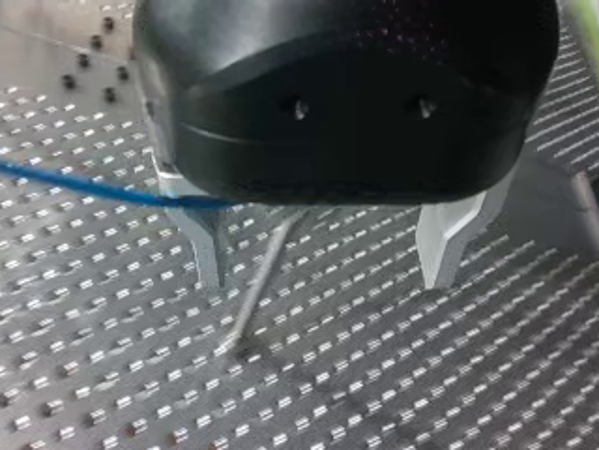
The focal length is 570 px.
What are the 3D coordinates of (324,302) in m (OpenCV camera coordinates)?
(0.016, 0.048, 0.352)

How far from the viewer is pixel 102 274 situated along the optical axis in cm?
31.5

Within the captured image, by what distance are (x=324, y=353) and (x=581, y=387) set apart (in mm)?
175

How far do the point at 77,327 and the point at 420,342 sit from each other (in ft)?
0.661

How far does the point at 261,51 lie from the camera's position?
0.073 meters

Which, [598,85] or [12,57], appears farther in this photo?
[598,85]

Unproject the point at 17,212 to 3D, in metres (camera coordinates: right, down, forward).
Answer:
(-0.162, -0.007, 0.324)

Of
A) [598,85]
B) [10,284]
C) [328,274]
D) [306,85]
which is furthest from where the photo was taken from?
[598,85]

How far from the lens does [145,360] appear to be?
29.0 cm

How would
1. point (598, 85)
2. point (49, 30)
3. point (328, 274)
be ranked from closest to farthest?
point (328, 274) → point (49, 30) → point (598, 85)

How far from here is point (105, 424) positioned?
0.861ft

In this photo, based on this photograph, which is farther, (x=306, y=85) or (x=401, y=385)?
(x=401, y=385)

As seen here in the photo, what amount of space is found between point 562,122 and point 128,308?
498mm

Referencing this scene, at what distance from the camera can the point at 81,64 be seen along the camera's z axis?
1.412ft

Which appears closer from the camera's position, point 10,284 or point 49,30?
point 10,284

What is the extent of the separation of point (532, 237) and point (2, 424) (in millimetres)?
391

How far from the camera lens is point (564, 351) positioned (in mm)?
388

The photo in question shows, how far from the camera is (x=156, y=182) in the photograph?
37.6 cm

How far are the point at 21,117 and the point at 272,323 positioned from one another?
218mm

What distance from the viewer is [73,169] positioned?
1.182 ft

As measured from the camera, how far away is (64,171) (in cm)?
35.7

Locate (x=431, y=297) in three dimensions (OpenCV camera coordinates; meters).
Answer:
(0.088, 0.048, 0.383)

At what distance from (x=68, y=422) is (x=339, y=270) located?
0.187 m
